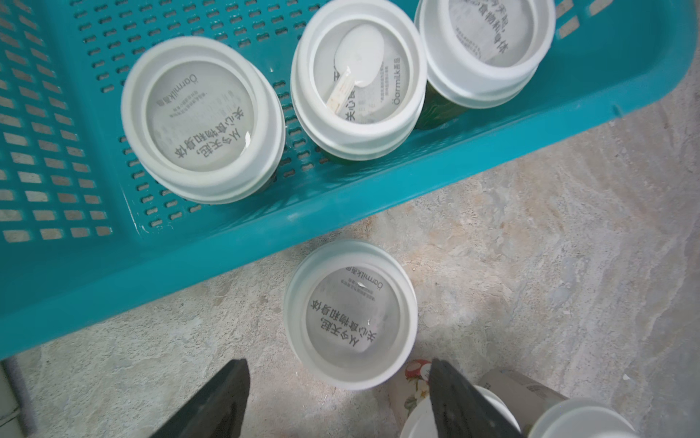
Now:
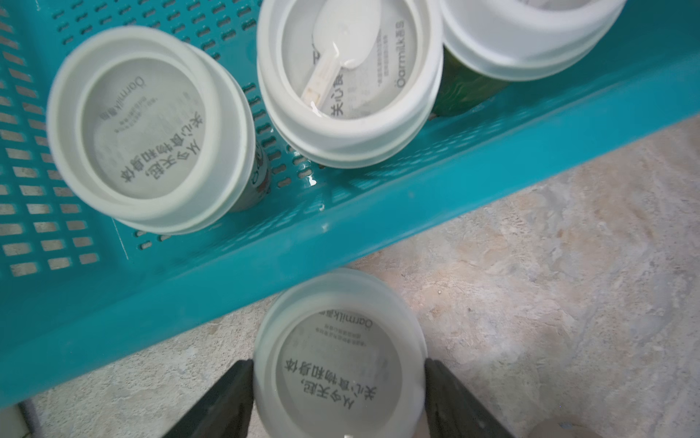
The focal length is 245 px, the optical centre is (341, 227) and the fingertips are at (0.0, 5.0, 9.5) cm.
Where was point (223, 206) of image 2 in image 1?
[258, 182]
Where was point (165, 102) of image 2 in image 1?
[213, 96]
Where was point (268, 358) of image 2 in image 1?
[304, 298]
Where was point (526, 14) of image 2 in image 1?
[479, 66]
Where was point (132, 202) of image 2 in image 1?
[188, 173]
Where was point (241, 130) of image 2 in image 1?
[278, 125]
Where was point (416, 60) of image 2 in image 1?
[408, 86]
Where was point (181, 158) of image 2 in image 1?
[226, 142]
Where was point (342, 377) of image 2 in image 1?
[353, 321]
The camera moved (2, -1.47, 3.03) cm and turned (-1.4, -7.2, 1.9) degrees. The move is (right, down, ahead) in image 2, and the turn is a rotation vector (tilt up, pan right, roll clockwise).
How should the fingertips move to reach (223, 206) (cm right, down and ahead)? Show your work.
Same point in image 1: (258, 182)
Lens distortion: small
Corrected for the turn = (258, 182) rotated by (1.4, 7.2, -1.9) degrees = (289, 180)
Parallax in x = 289 - 223 = 66 px
Pixels from centre = 289 - 341 = -52 px
Depth = (focal length * move right - pixels from centre * move ahead) / parallax = (245 * 2 - (-52) * 3.03) / 66 = (490 - (-157.56)) / 66 = 647.56 / 66 = 9.8 cm
Right of the camera = (x - centre x) * depth / focal length = (223 - 341) * 9.8 / 245 = -4.7 cm
Down from the camera = (y - centre y) * depth / focal length = (206 - 227) * 9.8 / 245 = -0.8 cm
Offset = (right, down, depth) - fingertips = (-4.7, -0.8, 9.8) - (0.0, 5.0, 9.5) = (-4.7, -5.8, 0.3) cm
Between the fingers? no
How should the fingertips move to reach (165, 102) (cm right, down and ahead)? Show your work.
Same point in image 1: (213, 96)
Lens distortion: small
Corrected for the turn = (213, 96) rotated by (1.4, 7.2, -1.9) degrees = (245, 99)
Parallax in x = 245 - 165 = 80 px
Pixels from centre = 245 - 341 = -96 px
Depth = (focal length * move right - pixels from centre * move ahead) / parallax = (245 * 2 - (-96) * 3.03) / 80 = (490 - (-290.88)) / 80 = 780.88 / 80 = 9.8 cm
Right of the camera ~ -7.0 cm
Down from the camera ~ -4.7 cm
Offset = (right, down, depth) - fingertips = (-7.0, -4.7, 9.8) - (0.0, 5.0, 9.5) = (-7.0, -9.7, 0.3) cm
Between the fingers? no
